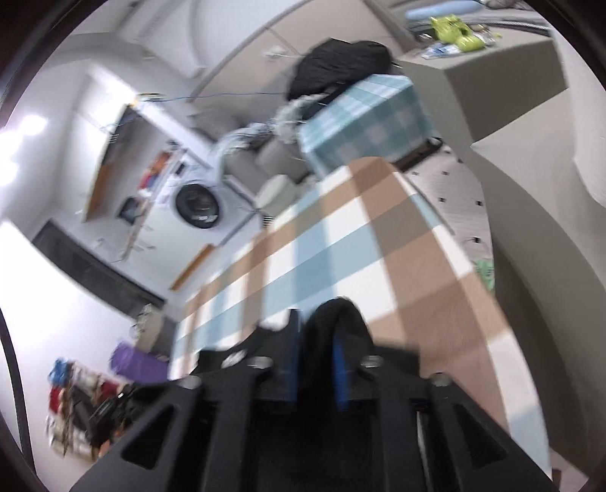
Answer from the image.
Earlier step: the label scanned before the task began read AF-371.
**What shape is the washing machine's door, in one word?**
Round

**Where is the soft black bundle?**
It is on top of the blue-and-white checked cloth.

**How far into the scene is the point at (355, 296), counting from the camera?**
26.9 centimeters

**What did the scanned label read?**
The scanned label read AF-371.

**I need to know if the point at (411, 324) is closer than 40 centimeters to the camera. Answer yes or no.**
yes

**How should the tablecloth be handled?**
Lift gently, without snagging it.

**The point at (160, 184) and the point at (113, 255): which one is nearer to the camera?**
the point at (160, 184)

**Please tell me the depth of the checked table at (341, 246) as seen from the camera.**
33.2 centimeters

